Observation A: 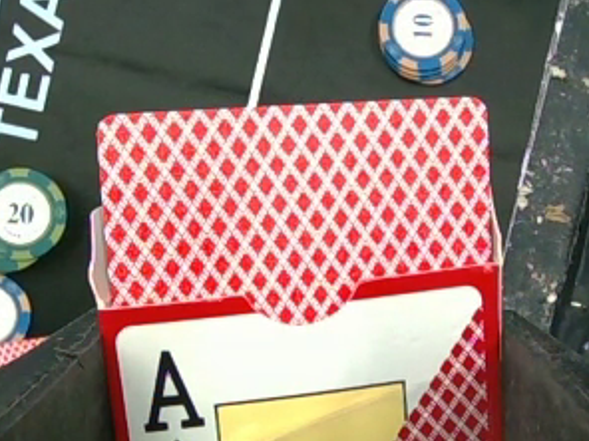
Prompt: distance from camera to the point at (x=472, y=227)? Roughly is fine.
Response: 13 cm.

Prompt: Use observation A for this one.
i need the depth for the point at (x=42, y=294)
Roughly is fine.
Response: 36 cm.

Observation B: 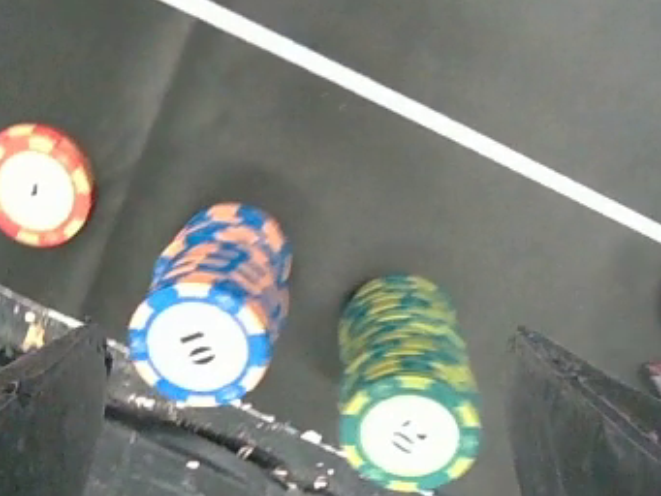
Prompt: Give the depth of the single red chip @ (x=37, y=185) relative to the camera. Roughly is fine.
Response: 26 cm.

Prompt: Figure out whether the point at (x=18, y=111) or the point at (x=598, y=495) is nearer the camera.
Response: The point at (x=598, y=495).

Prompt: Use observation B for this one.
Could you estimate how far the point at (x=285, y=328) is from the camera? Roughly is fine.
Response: 29 cm.

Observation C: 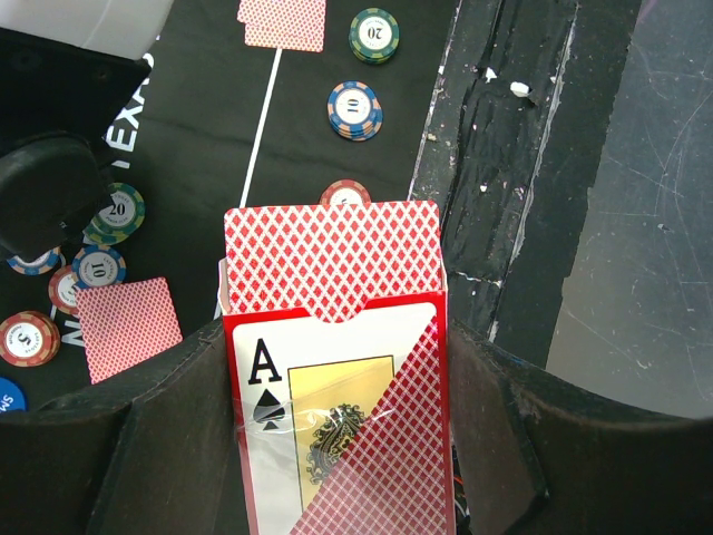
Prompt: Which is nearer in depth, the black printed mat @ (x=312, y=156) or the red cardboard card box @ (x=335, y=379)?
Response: The red cardboard card box.

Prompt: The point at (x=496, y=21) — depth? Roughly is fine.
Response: 37 cm.

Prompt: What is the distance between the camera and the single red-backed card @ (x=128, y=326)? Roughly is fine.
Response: 35 cm.

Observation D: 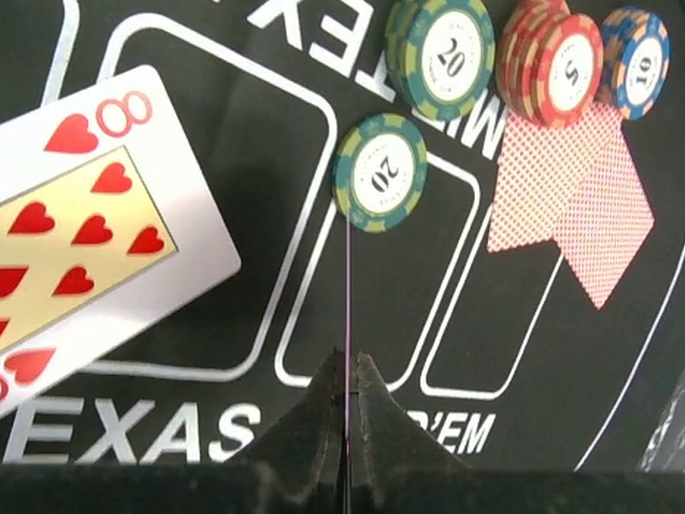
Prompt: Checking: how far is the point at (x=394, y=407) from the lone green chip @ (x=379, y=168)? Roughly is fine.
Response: 11 cm.

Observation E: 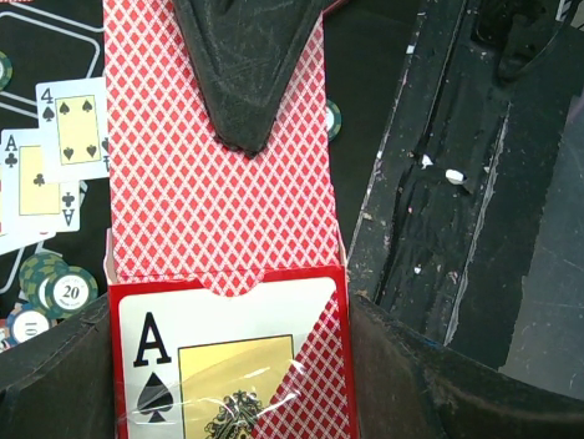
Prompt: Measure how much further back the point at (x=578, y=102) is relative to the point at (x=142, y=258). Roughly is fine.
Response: 36 cm.

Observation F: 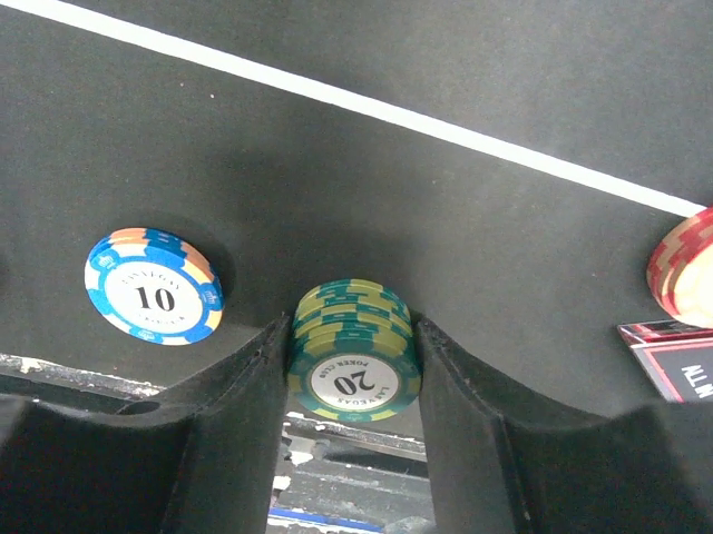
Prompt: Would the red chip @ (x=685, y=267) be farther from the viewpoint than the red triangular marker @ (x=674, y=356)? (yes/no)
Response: No.

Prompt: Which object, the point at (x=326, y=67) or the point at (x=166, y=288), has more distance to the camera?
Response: The point at (x=166, y=288).

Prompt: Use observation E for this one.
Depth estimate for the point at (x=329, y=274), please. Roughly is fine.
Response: 14 cm.

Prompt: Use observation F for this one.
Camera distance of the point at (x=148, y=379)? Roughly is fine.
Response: 17 cm.

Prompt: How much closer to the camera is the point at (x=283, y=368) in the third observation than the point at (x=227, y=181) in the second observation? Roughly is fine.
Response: 14 cm.

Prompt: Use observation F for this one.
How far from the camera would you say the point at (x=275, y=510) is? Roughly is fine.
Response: 25 cm.

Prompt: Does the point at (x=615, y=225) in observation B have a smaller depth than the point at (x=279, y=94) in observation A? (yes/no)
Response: Yes.

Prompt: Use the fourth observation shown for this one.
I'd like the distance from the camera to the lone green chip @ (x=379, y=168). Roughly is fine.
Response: 20 cm.

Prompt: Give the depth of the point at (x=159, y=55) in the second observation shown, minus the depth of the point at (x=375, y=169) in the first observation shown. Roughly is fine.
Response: 13 cm.

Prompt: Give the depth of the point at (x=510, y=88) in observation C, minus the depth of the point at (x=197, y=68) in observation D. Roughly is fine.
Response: 22 cm.

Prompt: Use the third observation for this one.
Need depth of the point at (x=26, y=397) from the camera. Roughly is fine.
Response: 34 cm.

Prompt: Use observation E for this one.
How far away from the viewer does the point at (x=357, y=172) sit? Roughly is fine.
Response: 43 cm.

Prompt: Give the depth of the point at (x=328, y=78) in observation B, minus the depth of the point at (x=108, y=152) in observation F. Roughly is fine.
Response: 14 cm.

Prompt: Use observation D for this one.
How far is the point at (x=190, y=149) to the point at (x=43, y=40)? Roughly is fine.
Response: 4 cm.

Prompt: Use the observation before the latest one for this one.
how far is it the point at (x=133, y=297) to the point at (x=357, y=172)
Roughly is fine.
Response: 33 cm.

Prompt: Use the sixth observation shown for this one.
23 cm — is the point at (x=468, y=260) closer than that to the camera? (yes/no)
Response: Yes.

